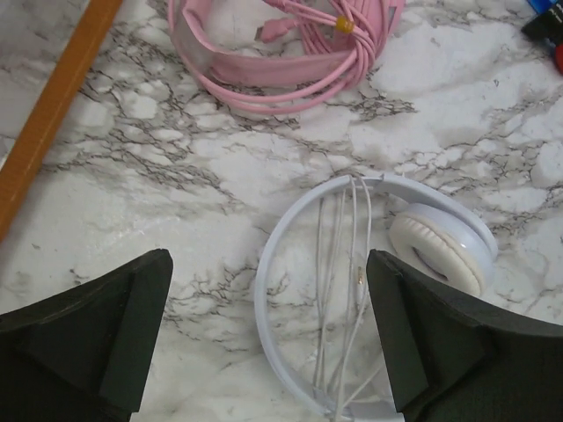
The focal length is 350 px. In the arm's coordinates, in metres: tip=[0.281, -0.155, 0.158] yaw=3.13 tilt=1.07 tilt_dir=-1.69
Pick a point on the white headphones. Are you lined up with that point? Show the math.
White headphones: pixel (436, 236)
Where the gripper would land, going straight down: (244, 269)
Gap right in the image ≈ 0.132 m
Gap up in the image ≈ 0.022 m
Image right, in the arm's axes = (cos(yaw), sin(yaw)) = (cos(3.13), sin(3.13)) = (-1.000, 0.012)
Image up, in the arm's axes = (-sin(yaw), cos(yaw)) = (-0.012, -1.000)
Move = gap right × image right + gap up × image up = 0.132 × (-1.000, 0.012) + 0.022 × (-0.012, -1.000) = (-0.132, -0.020) m
Goal = tip + move = (0.281, -0.155) + (-0.132, -0.020) = (0.149, -0.175) m
Distance to move = √((-0.132)² + (-0.020)²) = 0.134 m
Lined up (within 0.02 m)? 0.134 ≥ 0.02, so no
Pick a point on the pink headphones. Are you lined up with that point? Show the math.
Pink headphones: pixel (335, 65)
Where the gripper would land, going straight down: (244, 269)
Gap right in the image ≈ 0.064 m
Gap up in the image ≈ 0.160 m
Image right, in the arm's axes = (cos(yaw), sin(yaw)) = (cos(3.13), sin(3.13)) = (-1.000, 0.012)
Image up, in the arm's axes = (-sin(yaw), cos(yaw)) = (-0.012, -1.000)
Move = gap right × image right + gap up × image up = 0.064 × (-1.000, 0.012) + 0.160 × (-0.012, -1.000) = (-0.066, -0.159) m
Goal = tip + move = (0.281, -0.155) + (-0.066, -0.159) = (0.215, -0.314) m
Distance to move = √((-0.066)² + (-0.159)²) = 0.172 m
Lined up (within 0.02 m)? 0.172 ≥ 0.02, so no
